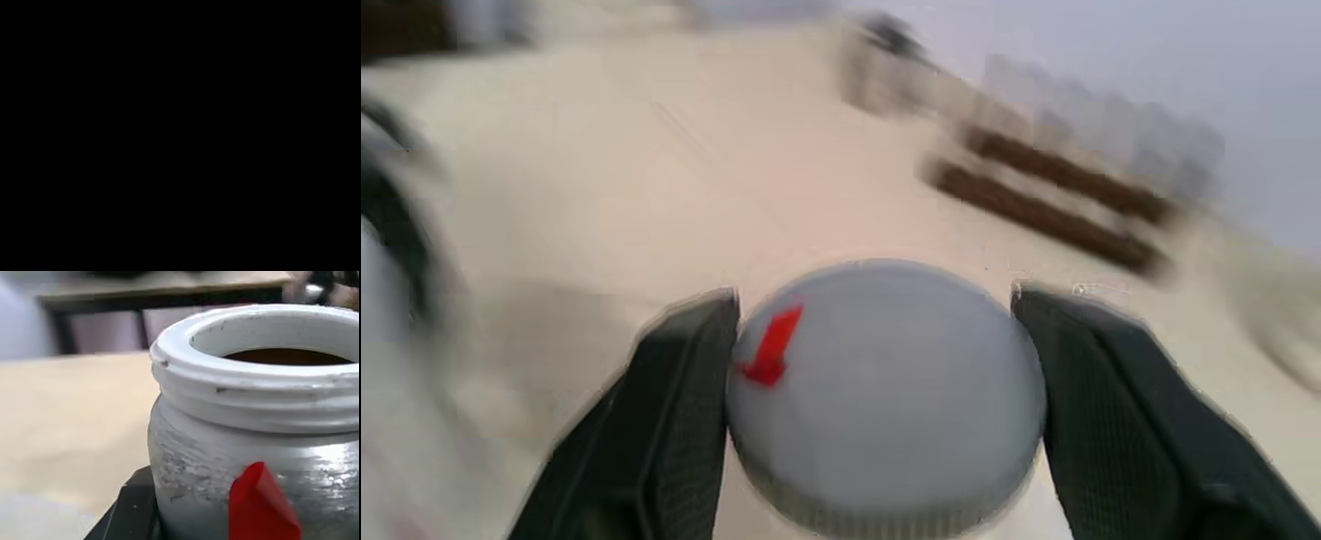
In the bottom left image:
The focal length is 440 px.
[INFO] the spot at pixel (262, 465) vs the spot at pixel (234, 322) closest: The spot at pixel (262, 465)
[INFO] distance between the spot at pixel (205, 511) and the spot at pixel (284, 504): 1.2 cm
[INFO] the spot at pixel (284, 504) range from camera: 5.5 cm
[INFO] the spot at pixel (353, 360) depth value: 7.3 cm
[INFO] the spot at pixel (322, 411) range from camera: 5.3 cm
